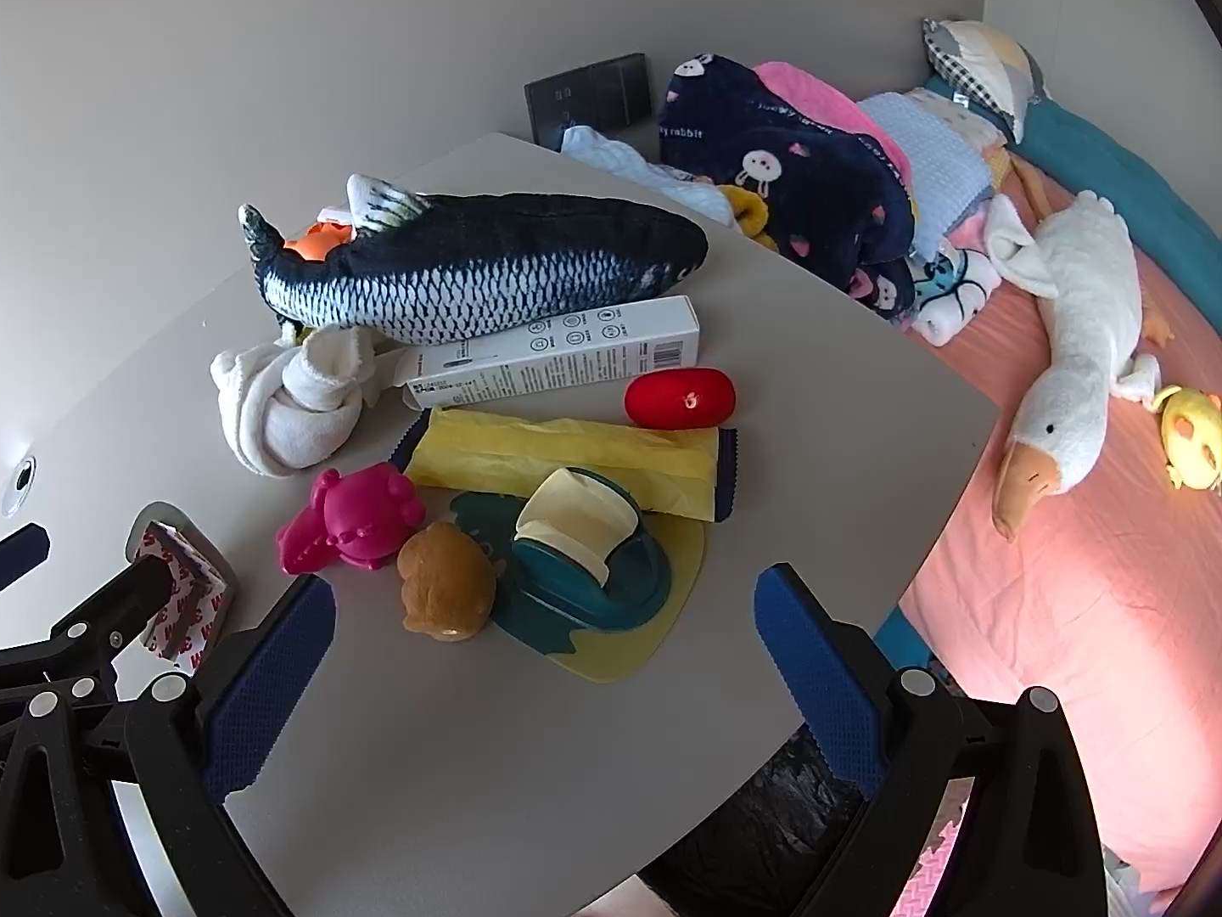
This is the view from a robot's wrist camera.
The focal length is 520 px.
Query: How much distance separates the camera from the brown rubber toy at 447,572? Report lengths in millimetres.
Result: 180 millimetres
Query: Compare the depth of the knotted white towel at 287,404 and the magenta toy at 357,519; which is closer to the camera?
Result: the magenta toy
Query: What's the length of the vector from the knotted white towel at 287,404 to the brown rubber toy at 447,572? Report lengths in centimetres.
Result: 11.5 centimetres
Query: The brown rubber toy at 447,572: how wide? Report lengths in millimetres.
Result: 35 millimetres
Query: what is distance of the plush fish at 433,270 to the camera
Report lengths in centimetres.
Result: 20.7 centimetres
